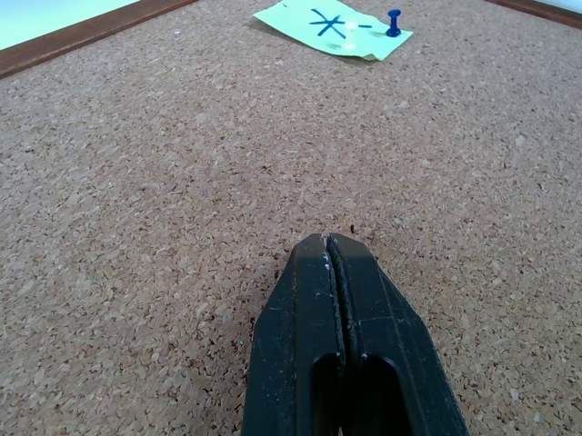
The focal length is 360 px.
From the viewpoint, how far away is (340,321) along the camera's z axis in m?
0.065

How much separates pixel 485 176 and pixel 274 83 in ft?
0.306

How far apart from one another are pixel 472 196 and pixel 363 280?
73mm

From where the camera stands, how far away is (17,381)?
81mm

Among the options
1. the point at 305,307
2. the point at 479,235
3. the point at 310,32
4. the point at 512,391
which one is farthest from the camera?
the point at 310,32

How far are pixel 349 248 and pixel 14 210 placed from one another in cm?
10.1

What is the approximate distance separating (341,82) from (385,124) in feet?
0.106

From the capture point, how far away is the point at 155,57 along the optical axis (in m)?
0.162

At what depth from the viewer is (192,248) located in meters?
0.104

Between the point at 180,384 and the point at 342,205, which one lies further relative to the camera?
the point at 342,205

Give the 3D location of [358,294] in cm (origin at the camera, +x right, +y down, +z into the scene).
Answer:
(1.3, 1.5, 6.9)

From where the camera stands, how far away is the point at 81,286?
3.75 inches

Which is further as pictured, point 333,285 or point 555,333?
point 555,333

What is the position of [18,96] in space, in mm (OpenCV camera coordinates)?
(-107, -49, 140)

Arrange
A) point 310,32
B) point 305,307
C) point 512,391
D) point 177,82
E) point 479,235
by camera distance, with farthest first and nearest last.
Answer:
point 310,32
point 177,82
point 479,235
point 512,391
point 305,307

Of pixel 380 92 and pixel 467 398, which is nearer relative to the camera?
pixel 467 398

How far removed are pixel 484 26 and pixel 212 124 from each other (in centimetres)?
17.7

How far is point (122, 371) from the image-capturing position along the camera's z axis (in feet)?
0.274

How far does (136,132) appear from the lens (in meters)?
0.132

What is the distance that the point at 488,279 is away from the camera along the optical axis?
10.5cm

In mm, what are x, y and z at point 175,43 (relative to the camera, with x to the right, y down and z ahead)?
(-54, -85, 171)

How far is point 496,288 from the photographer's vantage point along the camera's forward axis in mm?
103

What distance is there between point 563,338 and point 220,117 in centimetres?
13.2
